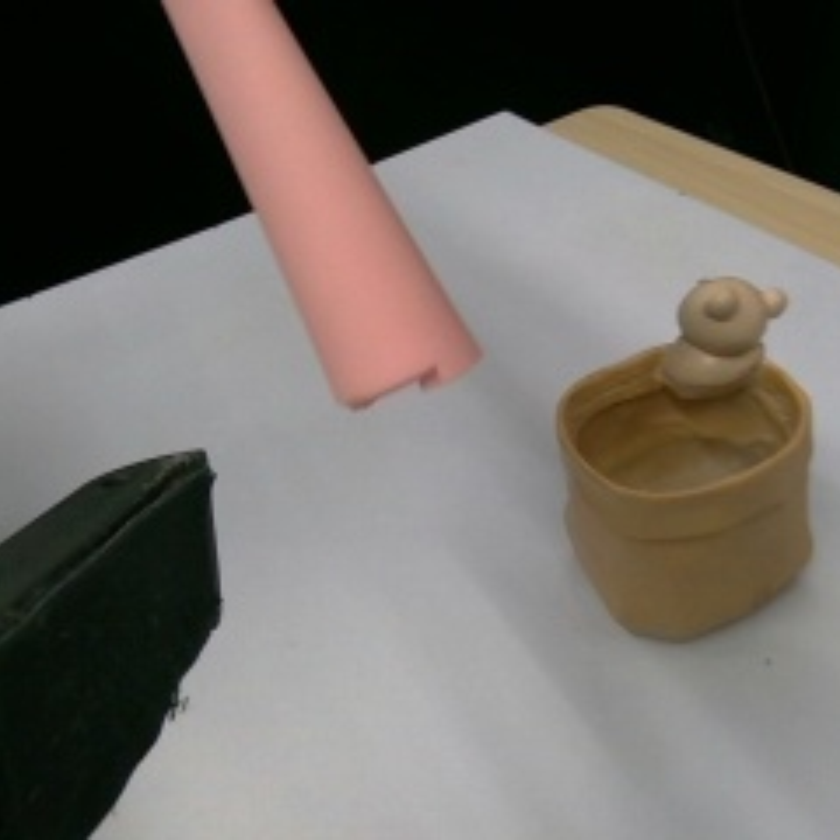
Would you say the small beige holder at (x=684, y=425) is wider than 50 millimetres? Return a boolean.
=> true
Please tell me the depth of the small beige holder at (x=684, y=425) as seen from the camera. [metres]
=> 0.270 metres
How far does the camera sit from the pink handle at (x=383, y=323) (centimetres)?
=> 14.0 centimetres
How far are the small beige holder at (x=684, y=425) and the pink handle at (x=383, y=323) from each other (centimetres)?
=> 15.6 centimetres
